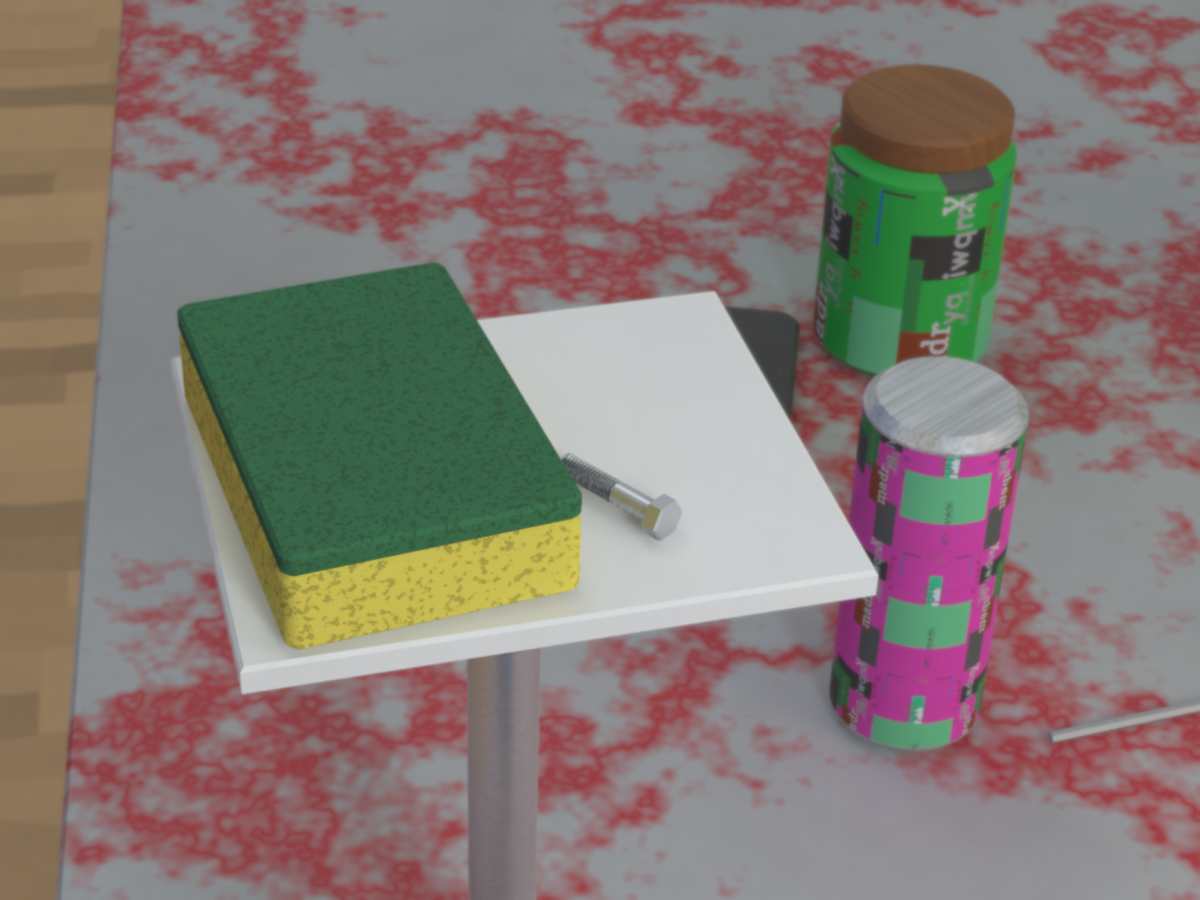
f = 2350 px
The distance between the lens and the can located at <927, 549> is 755 mm.
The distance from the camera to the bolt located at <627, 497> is 556 mm.
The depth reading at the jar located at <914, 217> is 942 mm.
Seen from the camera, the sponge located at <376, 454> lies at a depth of 532 mm.
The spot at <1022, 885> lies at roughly 762 mm from the camera.
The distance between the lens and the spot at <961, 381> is 758 mm.
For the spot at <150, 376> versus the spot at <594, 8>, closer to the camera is the spot at <150, 376>.
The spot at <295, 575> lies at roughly 505 mm from the camera.
